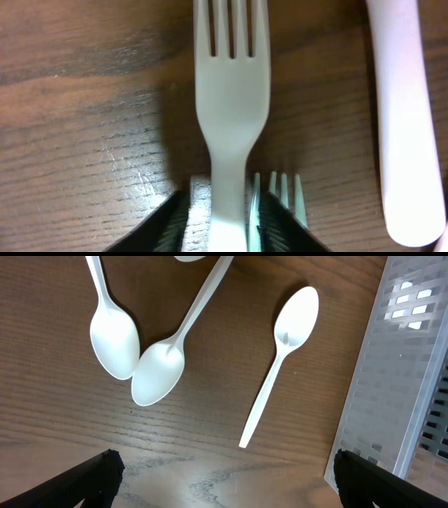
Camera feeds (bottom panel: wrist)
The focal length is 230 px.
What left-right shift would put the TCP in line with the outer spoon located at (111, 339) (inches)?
3.7 inches to the left

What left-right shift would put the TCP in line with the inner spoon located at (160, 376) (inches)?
2.2 inches to the left

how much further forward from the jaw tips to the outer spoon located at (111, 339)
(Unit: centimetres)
approx. 11.2 centimetres

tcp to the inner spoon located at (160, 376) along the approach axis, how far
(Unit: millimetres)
approx. 110 millimetres

